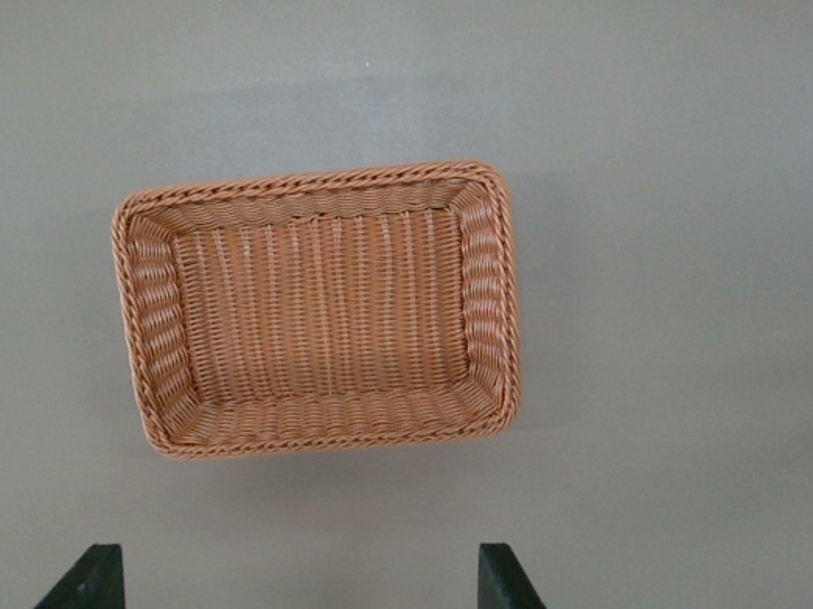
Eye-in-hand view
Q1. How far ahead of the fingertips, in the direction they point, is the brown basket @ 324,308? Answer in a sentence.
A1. That'd be 423 millimeters.

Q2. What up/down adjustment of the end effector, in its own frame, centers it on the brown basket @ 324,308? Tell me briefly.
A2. Looks like 46 millimeters up.

